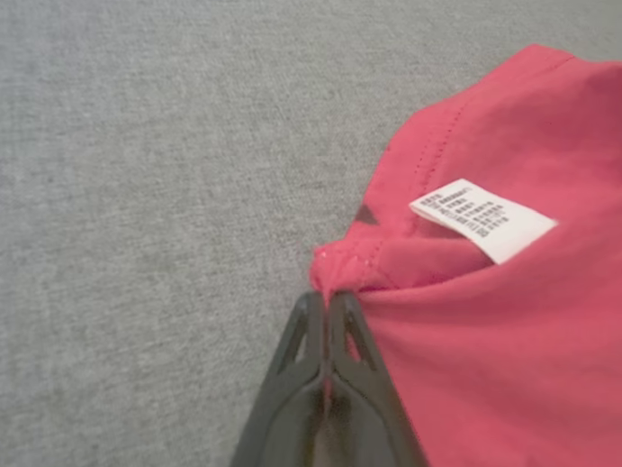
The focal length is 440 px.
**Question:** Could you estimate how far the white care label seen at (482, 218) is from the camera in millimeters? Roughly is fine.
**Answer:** 123

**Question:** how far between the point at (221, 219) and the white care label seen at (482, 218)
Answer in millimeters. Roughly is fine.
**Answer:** 72

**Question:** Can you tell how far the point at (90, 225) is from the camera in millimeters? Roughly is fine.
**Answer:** 107

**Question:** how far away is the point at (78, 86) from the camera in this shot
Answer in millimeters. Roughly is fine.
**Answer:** 131

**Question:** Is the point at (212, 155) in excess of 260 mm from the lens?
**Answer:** nope

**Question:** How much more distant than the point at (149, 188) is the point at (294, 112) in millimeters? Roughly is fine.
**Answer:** 28

